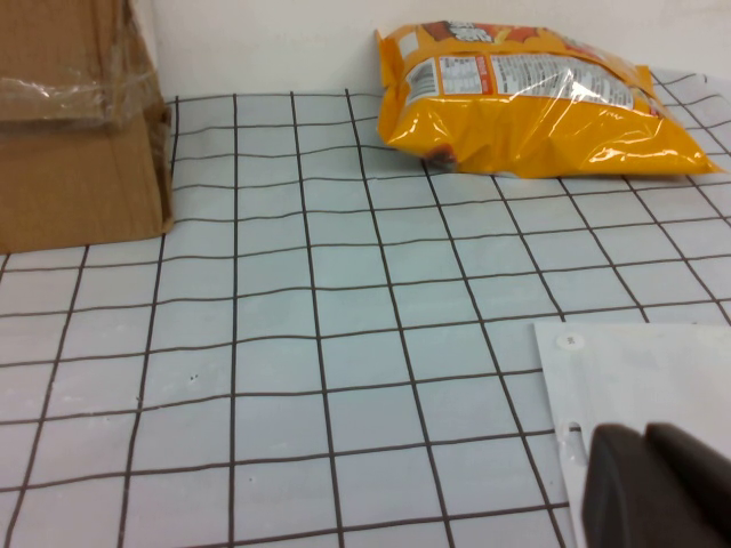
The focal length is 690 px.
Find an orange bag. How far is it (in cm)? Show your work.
Pixel: (525, 98)
Endpoints: (383, 92), (667, 111)
Apparent size = √((667 - 383)² + (111 - 92)²) = 285 px
Physical size ≈ 21.8 cm
Depth = focal length × physical size / apparent size = 690 × 21.8 / 285 = 52.8 cm
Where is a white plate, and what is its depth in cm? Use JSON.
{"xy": [640, 367], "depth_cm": 40.2}
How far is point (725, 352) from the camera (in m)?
0.413
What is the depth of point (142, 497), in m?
0.329
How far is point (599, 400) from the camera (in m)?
0.382
